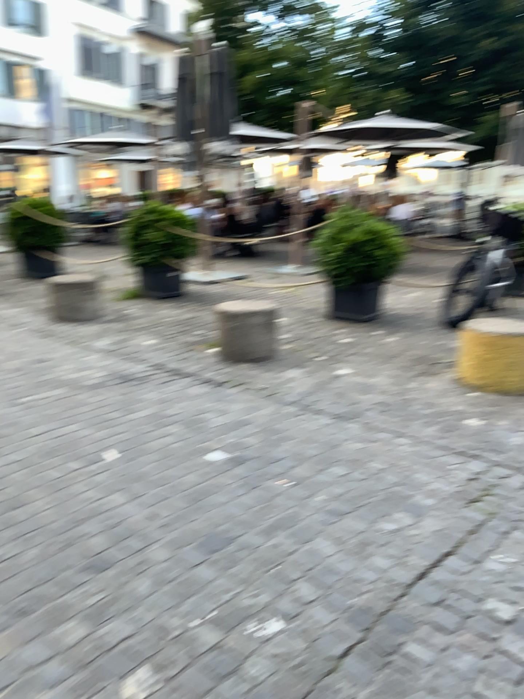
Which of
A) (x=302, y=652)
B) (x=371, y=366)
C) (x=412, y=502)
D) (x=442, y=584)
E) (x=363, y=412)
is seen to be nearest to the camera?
(x=302, y=652)

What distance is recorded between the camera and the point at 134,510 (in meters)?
2.37

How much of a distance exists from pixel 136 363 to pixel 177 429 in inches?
56.2

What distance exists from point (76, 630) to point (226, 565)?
1.74 feet

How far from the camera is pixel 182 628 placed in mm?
1729

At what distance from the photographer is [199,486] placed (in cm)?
258

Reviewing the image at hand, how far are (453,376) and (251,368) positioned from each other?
57.4 inches

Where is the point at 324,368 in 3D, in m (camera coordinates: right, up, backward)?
(0.47, -0.20, -4.30)

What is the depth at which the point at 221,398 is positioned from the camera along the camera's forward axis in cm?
381

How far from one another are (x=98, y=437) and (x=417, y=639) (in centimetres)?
197

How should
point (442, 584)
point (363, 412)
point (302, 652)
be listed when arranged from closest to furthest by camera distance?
point (302, 652) < point (442, 584) < point (363, 412)

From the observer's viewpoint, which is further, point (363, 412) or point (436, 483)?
point (363, 412)

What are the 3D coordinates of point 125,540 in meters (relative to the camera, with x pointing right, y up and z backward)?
(-0.50, -0.74, -2.16)

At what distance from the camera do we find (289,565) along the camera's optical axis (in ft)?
6.68

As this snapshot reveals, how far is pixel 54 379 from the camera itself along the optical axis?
402 centimetres

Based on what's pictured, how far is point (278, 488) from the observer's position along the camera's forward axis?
2.58 metres

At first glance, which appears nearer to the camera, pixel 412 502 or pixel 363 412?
pixel 412 502

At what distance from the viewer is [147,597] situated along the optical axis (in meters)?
1.86

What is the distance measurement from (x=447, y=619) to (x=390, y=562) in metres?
0.32

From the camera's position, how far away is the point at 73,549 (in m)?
2.12

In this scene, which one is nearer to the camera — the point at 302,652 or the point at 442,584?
the point at 302,652

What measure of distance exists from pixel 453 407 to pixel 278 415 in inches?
42.2

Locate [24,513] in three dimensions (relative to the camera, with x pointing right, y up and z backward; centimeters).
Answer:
(-96, -70, -237)
